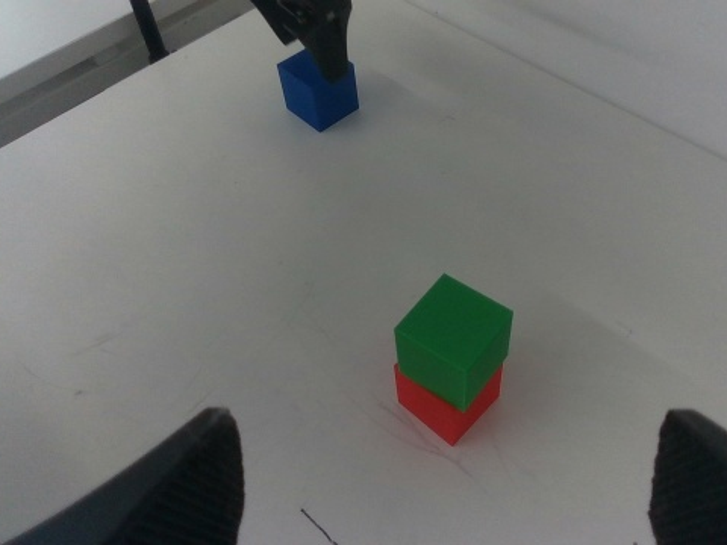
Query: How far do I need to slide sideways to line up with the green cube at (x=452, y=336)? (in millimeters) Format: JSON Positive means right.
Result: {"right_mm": 14}
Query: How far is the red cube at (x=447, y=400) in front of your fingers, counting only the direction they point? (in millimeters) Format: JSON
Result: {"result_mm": 265}
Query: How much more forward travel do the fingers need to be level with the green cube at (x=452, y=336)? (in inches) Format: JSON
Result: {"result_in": 9.7}
